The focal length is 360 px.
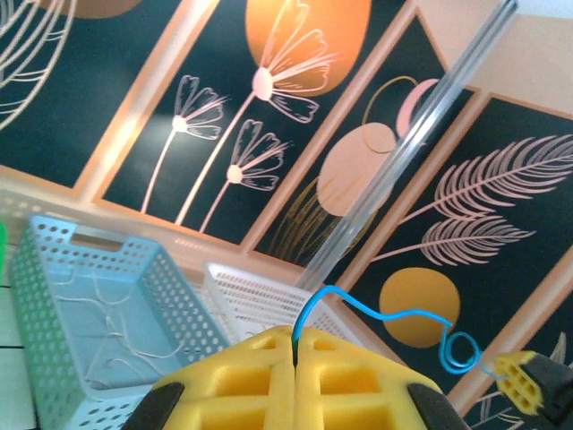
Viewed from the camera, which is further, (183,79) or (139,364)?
(183,79)

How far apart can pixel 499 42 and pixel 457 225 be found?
45.7 cm

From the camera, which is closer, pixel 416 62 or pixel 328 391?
pixel 328 391

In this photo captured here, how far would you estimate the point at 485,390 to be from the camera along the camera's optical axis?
0.667m

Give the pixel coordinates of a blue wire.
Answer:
(376, 315)

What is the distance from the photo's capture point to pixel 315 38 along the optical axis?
62.1 cm

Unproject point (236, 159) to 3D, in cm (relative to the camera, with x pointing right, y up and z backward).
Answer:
(-8.9, 10.8, -65.9)

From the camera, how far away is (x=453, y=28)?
2.610ft

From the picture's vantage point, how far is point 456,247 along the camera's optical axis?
30.61 inches

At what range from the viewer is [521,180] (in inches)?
28.86

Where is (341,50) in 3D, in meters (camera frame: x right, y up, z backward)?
(0.107, 0.314, -0.665)

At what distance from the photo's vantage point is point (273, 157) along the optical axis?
27.79 inches

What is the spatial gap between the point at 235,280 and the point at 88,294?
244mm

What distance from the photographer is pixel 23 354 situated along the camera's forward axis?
1.221ft

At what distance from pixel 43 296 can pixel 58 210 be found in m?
0.200

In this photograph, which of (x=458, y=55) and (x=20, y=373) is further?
(x=458, y=55)

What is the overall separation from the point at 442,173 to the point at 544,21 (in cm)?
39.7

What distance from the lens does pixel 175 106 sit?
0.545 meters
